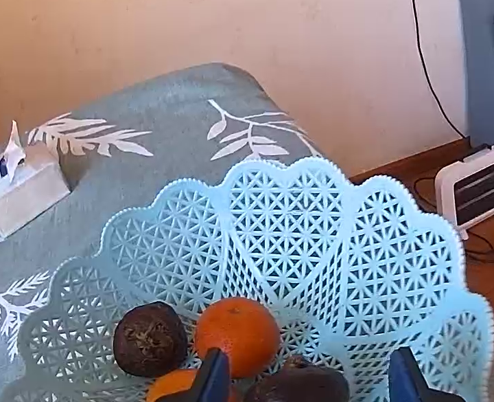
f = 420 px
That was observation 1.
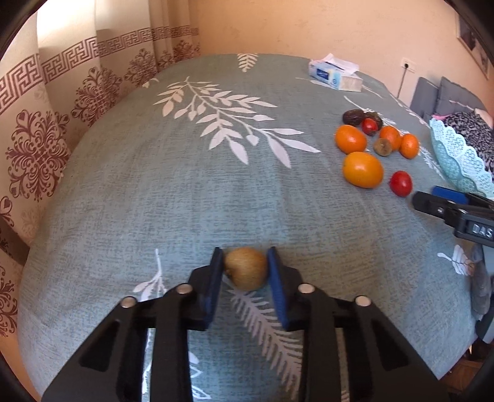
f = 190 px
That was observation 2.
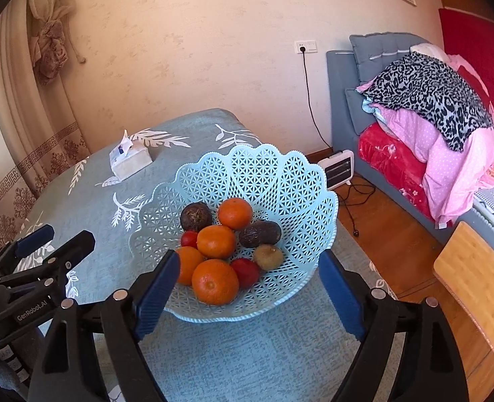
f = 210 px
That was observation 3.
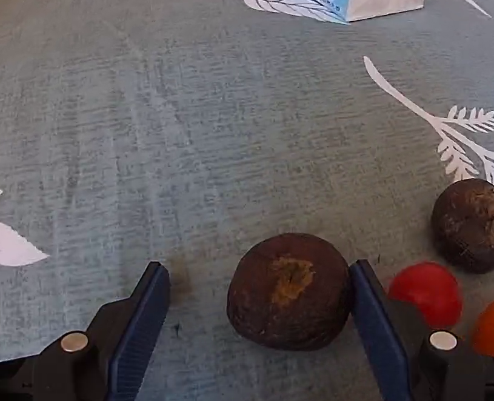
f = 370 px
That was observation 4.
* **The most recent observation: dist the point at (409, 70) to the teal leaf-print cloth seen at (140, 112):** 15.7 cm
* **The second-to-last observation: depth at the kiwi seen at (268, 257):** 18.3 cm
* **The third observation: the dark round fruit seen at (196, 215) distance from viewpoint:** 23.9 cm
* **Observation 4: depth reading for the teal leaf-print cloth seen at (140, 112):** 16.9 cm
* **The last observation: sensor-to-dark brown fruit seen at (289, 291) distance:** 10.6 cm
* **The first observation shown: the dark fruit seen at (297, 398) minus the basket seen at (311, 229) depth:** -7.6 cm
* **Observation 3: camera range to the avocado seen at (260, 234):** 19.0 cm
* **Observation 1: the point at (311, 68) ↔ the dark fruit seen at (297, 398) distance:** 123.4 cm
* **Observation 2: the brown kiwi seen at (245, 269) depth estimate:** 10.6 cm
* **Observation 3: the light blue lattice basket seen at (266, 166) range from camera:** 26.0 cm
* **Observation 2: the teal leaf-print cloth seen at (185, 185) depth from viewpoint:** 16.6 cm
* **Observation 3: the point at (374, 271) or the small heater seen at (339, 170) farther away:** the small heater seen at (339, 170)
